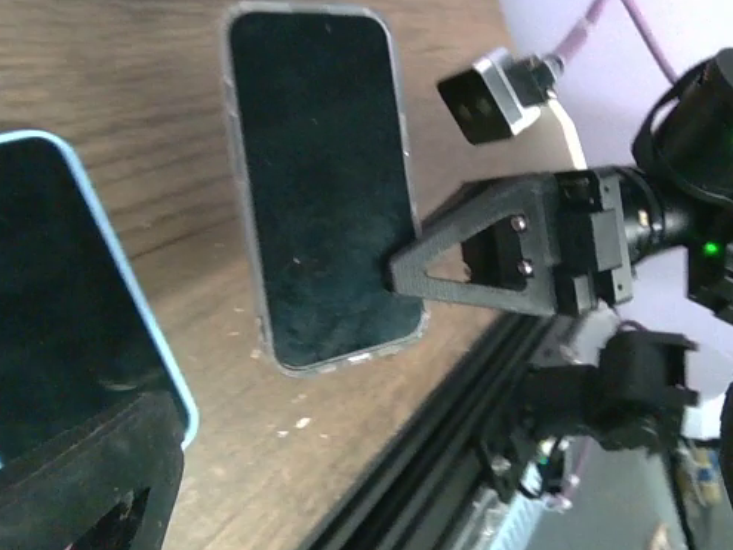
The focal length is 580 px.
In the real world, how wide is the black phone seen at x=313, y=88 in millimetres?
About 72 mm

What size is the black phone seen at x=313, y=88 along its longest edge in millimetres?
About 146 mm

How far does the camera sit from the phone case seen at x=323, y=8 in millimetres?
About 236 mm

